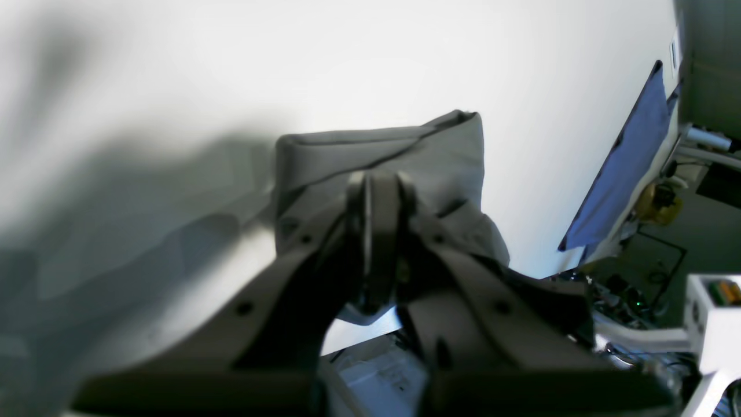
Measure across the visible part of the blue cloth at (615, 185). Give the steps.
Actual size: about 49.3 cm
Endpoints: (584, 245), (664, 92)
Apparent size = sqrt((664 - 584)^2 + (245 - 92)^2) = 173 px
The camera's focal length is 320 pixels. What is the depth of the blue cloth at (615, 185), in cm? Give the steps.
Depth = focal length * actual size / apparent size = 320 * 49.3 / 173 = 91.2 cm
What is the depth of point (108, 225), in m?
0.18
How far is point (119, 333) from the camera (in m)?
0.20
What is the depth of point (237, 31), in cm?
17.9
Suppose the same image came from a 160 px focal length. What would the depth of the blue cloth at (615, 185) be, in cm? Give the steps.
Depth = focal length * actual size / apparent size = 160 * 49.3 / 173 = 45.6 cm
